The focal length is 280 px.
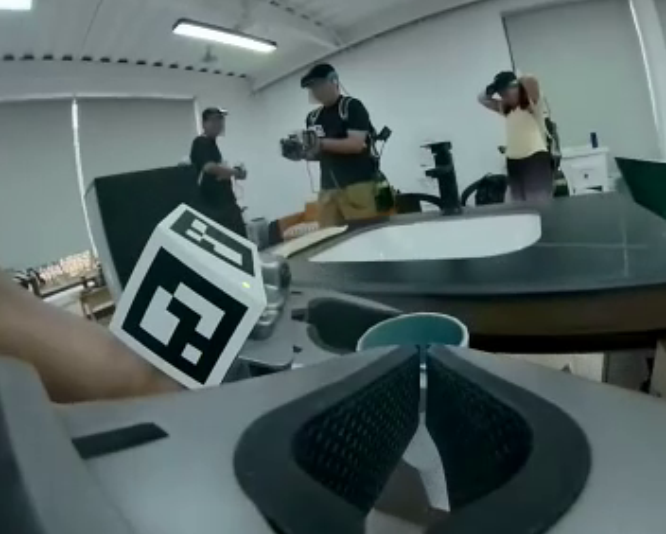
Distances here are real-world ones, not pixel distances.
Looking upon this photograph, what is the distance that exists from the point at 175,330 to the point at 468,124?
3352mm

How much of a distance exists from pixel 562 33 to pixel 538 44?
1.063 ft

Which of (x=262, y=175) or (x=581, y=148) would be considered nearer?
(x=581, y=148)

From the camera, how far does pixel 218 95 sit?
3952mm

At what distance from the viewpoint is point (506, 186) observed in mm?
2174

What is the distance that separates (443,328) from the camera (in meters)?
0.23

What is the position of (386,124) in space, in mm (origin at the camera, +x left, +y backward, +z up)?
(-603, -3251, 1780)

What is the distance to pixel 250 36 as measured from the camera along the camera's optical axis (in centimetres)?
242.4

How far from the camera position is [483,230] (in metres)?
0.55

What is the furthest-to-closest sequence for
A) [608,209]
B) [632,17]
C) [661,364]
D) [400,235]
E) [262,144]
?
[262,144]
[632,17]
[400,235]
[608,209]
[661,364]

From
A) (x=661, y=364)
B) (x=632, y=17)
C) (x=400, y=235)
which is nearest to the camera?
(x=661, y=364)

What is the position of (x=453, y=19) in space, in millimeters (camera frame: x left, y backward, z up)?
(-1193, -2283, 2814)

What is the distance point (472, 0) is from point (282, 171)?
11.979ft

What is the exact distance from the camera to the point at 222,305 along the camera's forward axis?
14.5cm

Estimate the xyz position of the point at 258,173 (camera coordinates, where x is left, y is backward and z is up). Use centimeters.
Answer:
(127.1, -466.2, 147.4)

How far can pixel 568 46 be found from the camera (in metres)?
1.73

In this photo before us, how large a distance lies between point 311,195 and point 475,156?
252.8 cm

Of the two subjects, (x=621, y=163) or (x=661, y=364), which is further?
(x=621, y=163)

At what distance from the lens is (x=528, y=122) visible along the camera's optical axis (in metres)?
1.43

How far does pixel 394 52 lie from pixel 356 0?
2.589 feet

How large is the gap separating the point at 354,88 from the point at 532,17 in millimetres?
2422

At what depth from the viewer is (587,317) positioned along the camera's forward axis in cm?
19.8
